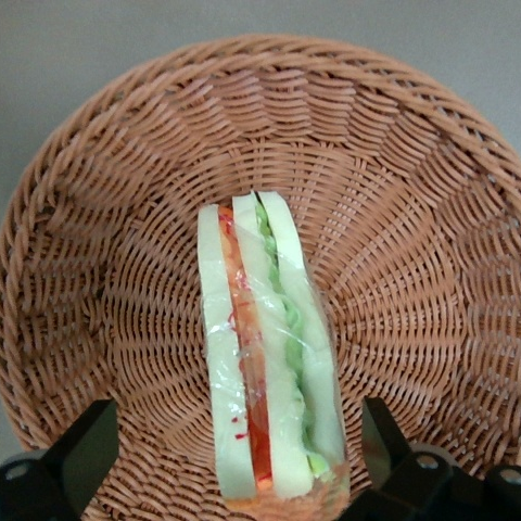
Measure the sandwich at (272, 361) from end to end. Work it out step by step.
Real span: about 14.4 cm
Opposite edges: (258, 192), (284, 500)
Span in pixels = sqrt((284 - 258)^2 + (500 - 192)^2) = 309 px
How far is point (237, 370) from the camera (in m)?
0.161
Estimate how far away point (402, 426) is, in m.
0.257
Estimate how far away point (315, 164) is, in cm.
23.3
